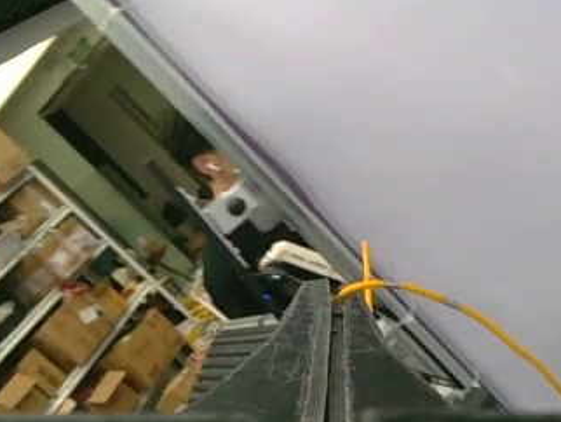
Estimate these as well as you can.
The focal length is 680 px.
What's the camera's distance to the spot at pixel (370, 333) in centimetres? It's roughly 11.3 cm from the lens.
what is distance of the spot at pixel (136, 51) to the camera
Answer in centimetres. 75.9 cm, roughly.
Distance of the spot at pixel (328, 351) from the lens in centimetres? I'd estimate 10.4 cm.
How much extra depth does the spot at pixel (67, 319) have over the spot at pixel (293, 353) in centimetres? By about 377.5 cm.
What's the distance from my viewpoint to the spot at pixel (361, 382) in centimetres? About 9.1 cm from the camera.
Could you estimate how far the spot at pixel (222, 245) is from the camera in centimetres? About 78.6 cm.
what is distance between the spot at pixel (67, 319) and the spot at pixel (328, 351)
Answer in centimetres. They're about 399.6 cm apart.
